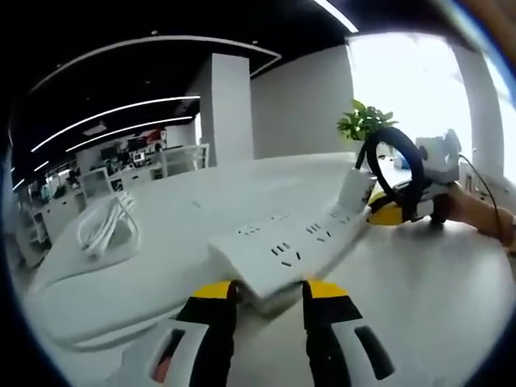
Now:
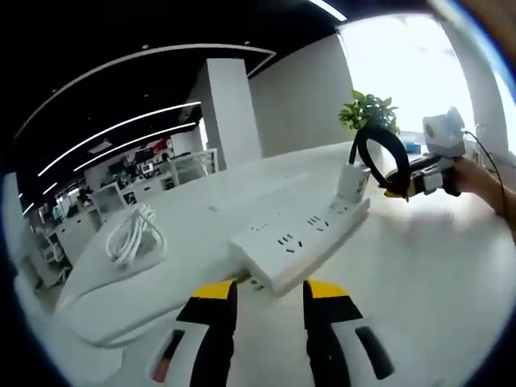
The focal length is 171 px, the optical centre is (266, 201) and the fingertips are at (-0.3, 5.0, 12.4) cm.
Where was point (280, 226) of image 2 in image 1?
[274, 233]
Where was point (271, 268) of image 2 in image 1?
[261, 283]
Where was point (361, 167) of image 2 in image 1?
[368, 174]
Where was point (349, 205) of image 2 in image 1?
[351, 215]
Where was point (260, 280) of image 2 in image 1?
[246, 296]
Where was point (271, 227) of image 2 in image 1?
[262, 233]
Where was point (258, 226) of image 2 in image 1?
[247, 230]
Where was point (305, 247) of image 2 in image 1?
[303, 260]
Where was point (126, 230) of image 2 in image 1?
[101, 217]
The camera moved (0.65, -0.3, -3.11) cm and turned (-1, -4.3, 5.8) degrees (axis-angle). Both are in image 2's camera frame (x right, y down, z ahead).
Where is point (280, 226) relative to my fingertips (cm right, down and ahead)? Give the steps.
Same point in image 1: (274, 233)
Lens distortion: small
With the camera's turn undone = (274, 233) rotated by (1, 4.3, -5.8) degrees = (290, 229)
Disparity in x = 290 − 280 = 10 px
Pixels from centre = 290 − 266 = 24 px
Depth = (focal length × move right − pixels from centre × move ahead) / disparity = (171 × 0.65 − 24 × (-3.11)) / 10 = (111.15 − (-74.64)) / 10 = 185.79 / 10 = 18.6 cm
Right of the camera = (x − centre x) × depth / focal length = (280 − 266) × 18.6 / 171 = 1.5 cm
Down from the camera = (y − centre y) × depth / focal length = (226 − 201) × 18.6 / 171 = 2.7 cm
Offset = (right, down, depth) − fingertips = (1.5, 2.7, 18.6) − (-0.3, 5.0, 12.4) = (1.8, -2.3, 6.2) cm
If I closed now, would that point be between the fingertips? no
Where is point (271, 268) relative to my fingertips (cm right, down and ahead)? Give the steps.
Same point in image 1: (261, 283)
Lens distortion: small
With the camera's turn undone = (261, 283) rotated by (1, 4.3, -5.8) degrees = (282, 279)
Disparity in x = 282 − 271 = 11 px
Pixels from centre = 282 − 266 = 16 px
Depth = (focal length × move right − pixels from centre × move ahead) / disparity = (171 × 0.65 − 16 × (-3.11)) / 11 = (111.15 − (-49.76)) / 11 = 160.91 / 11 = 14.6 cm
Right of the camera ≈ 0.5 cm
Down from the camera ≈ 5.9 cm
Offset = (right, down, depth) − fingertips = (0.5, 5.9, 14.6) − (-0.3, 5.0, 12.4) = (0.8, 0.9, 2.2) cm
If I closed now, would that point be between the fingertips? no
